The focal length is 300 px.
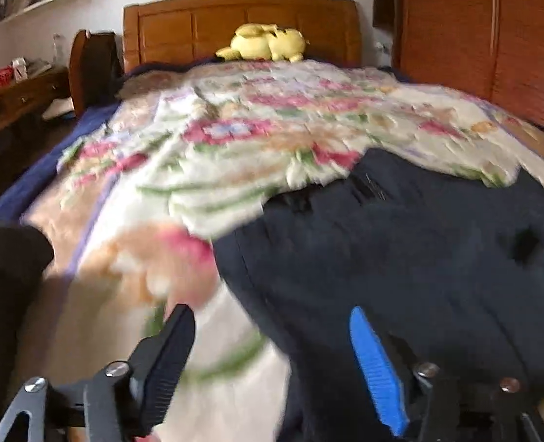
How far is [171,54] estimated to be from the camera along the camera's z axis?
1.418 metres

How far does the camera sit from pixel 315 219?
11.60 inches

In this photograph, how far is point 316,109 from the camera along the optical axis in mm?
771

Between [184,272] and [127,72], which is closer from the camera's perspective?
[184,272]

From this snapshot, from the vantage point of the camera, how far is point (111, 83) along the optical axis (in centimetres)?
117.1

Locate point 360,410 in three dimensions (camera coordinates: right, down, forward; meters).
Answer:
(0.051, 0.108, 0.143)

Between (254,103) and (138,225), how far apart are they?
602 mm

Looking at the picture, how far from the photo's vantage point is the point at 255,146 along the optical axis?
1.722 feet

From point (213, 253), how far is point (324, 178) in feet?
0.686

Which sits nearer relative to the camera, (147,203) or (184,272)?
(184,272)

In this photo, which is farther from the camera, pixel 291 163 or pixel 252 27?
pixel 252 27

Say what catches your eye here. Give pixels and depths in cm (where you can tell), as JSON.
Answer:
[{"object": "wooden wardrobe", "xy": [524, 30]}, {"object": "large black garment", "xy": [421, 259], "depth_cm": 24.6}, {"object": "yellow plush toy", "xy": [263, 42], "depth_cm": 132.7}, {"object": "floral bedspread", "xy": [260, 137], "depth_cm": 56.8}]

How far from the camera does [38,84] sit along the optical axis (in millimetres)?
1052

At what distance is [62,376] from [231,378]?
0.136 meters

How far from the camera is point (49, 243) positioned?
0.247 meters

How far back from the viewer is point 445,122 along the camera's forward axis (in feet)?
2.356

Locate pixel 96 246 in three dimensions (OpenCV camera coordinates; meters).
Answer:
(-0.201, 0.027, 0.301)

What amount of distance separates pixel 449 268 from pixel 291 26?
5.644 feet
